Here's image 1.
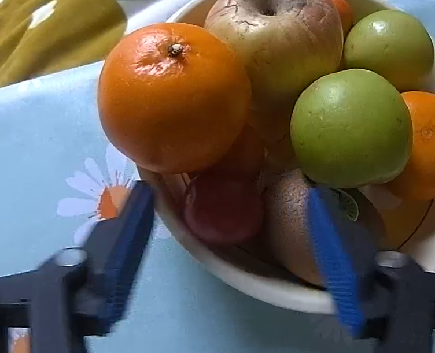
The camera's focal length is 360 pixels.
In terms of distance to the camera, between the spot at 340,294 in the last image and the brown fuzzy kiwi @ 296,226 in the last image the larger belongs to the brown fuzzy kiwi @ 296,226 in the last image.
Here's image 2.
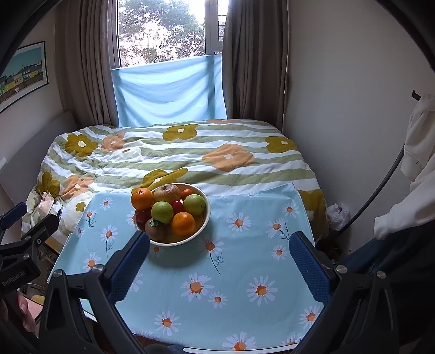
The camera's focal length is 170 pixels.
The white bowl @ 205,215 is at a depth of 40.5 cm.
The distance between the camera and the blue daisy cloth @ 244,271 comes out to 32.1 cm.
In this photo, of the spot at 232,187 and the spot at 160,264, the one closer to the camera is the spot at 160,264.
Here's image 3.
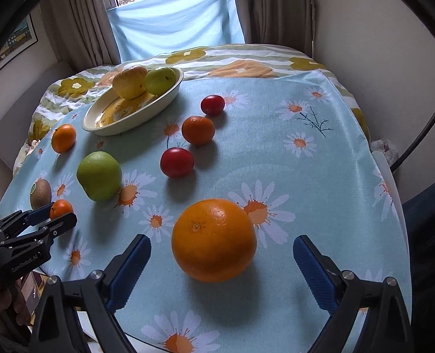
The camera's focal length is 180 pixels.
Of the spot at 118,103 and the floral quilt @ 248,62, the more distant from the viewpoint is the floral quilt @ 248,62.
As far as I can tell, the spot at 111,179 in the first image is 18.4 cm from the camera.
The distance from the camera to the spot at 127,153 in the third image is 21.8 cm.
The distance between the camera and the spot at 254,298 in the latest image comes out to 10.8 cm.
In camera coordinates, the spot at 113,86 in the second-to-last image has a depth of 115.8 cm.
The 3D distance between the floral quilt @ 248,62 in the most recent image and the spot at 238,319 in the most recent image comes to 94.4 cm.
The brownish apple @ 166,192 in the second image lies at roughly 39.9 cm from the camera.
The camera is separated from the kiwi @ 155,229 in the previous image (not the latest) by 35.4 cm.
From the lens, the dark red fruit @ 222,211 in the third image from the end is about 13.8 cm away.
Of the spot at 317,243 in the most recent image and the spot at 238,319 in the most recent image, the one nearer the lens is the spot at 238,319 in the most recent image.
